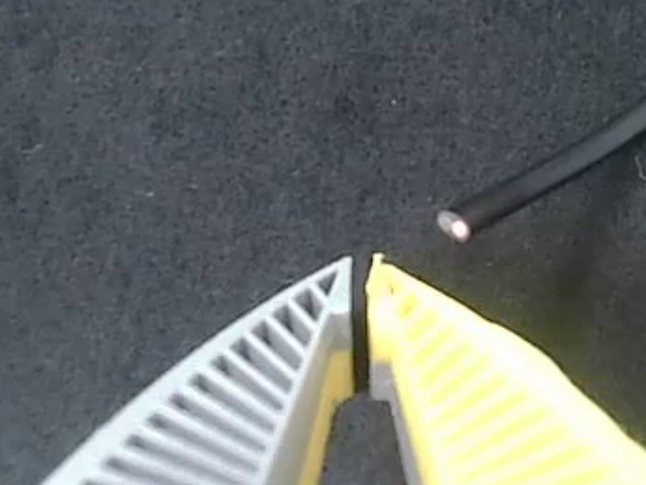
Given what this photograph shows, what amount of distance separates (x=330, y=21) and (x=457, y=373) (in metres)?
0.081

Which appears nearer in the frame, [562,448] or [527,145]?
[562,448]

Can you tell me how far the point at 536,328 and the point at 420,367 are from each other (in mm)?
46

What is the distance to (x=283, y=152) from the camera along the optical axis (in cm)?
15.6

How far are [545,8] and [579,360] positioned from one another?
0.063m

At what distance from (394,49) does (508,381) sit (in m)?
0.077

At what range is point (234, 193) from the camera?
0.157m

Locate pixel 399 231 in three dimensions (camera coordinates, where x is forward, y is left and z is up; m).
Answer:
(0.151, -0.014, 0.002)

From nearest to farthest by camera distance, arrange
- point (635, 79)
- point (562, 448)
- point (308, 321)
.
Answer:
point (562, 448)
point (308, 321)
point (635, 79)

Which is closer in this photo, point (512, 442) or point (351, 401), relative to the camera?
point (512, 442)

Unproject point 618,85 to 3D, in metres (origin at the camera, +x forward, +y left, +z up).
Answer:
(0.147, -0.053, 0.028)

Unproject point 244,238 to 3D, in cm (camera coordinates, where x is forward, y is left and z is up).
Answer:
(15.5, 1.4, 0.1)

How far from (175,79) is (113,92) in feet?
0.039

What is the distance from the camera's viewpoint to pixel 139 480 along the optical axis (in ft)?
0.295

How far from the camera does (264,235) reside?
155 millimetres

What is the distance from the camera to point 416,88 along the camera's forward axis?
6.04 inches

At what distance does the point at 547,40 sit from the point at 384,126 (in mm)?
34

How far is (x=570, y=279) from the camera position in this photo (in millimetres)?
145

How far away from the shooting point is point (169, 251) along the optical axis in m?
0.158

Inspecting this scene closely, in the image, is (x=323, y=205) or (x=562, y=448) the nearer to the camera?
(x=562, y=448)

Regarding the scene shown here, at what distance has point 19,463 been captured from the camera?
0.157 m

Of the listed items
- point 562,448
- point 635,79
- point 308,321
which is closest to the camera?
point 562,448

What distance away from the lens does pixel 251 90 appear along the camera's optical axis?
15.9 cm
